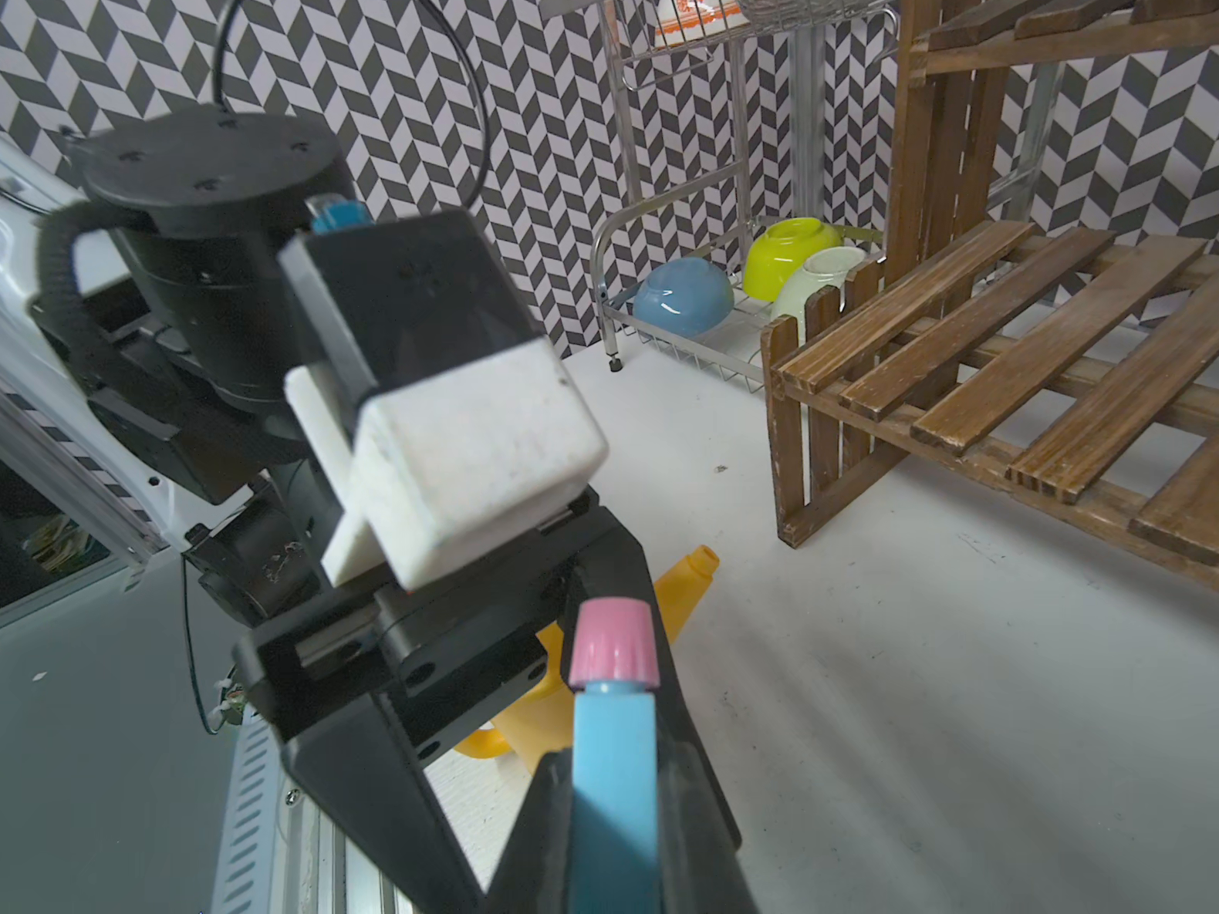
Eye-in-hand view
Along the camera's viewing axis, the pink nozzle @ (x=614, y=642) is 9.5 centimetres out.
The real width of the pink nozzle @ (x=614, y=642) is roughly 1.5 centimetres.
